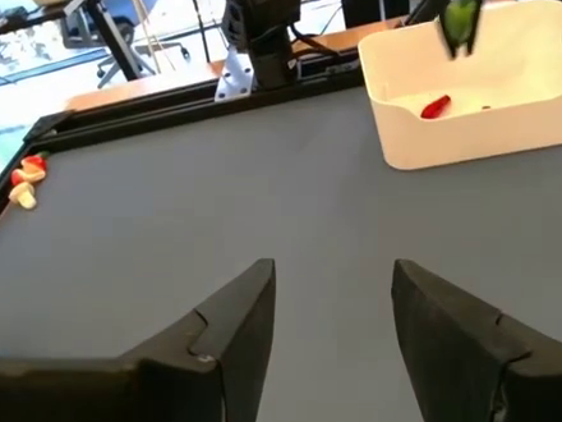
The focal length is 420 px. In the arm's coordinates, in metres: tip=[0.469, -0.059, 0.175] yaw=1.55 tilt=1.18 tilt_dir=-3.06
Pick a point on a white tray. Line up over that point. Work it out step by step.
White tray: at (488, 92)
Going straight down, the gripper lands: below the image
Error right in the image ≈ 0.155 m
Error up in the image ≈ 0.336 m
Image right, in the arm's axes = (cos(yaw), sin(yaw)) = (cos(1.55), sin(1.55)) = (0.021, 1.000)
Image up, in the arm's axes = (-sin(yaw), cos(yaw)) = (-1.000, 0.021)
Move = error right × image right + error up × image up = 0.155 × (0.021, 1.000) + 0.336 × (-1.000, 0.021) = (-0.333, 0.162) m
Goal = tip + move = (0.469, -0.059) + (-0.333, 0.162) = (0.136, 0.103) m
Length of the move = √((-0.333)² + 0.162²) = 0.370 m
Lined up before the move (within 0.02 m)? 0.370 ≥ 0.02, so no
